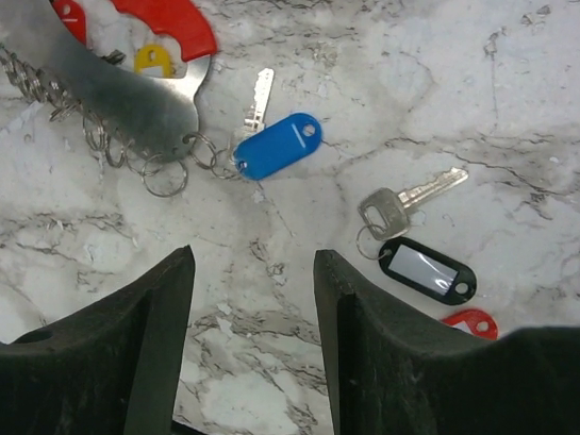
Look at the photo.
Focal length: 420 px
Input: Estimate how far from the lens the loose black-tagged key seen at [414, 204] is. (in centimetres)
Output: 20.7 cm
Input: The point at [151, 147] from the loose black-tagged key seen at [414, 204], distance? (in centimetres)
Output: 14.5 cm
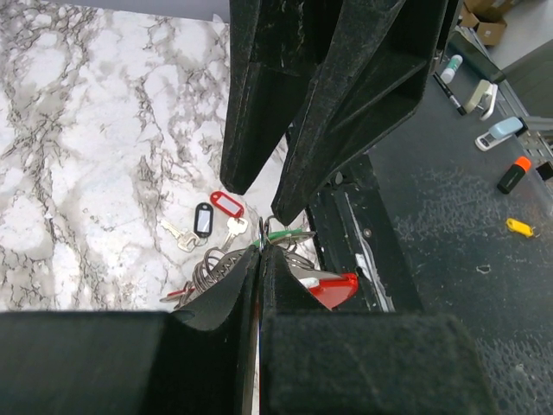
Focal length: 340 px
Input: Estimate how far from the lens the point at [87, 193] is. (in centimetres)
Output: 39.9 cm
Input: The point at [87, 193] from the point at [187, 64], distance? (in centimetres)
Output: 26.8 cm
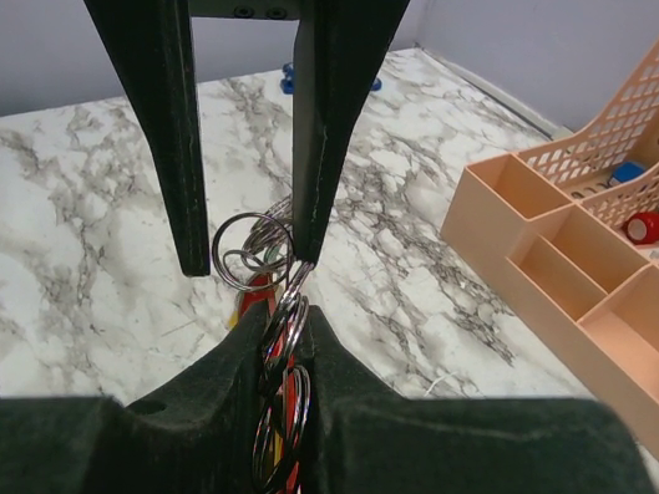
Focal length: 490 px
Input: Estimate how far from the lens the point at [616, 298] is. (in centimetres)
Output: 41.5 cm
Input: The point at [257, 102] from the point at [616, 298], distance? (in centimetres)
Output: 48.9 cm
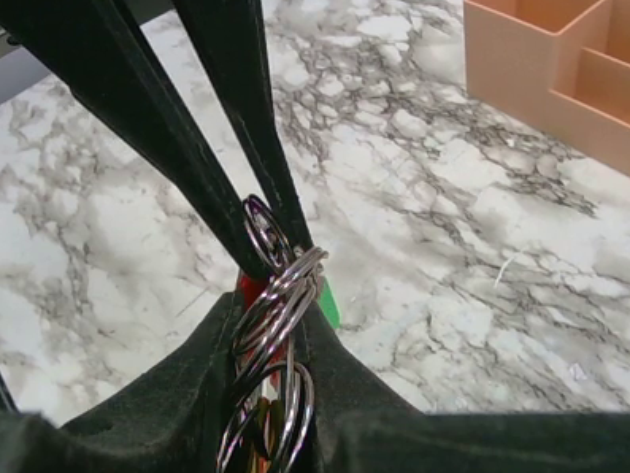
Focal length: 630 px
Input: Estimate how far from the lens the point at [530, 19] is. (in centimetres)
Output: 49.7 cm
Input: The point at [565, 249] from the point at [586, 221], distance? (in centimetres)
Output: 2.8 cm
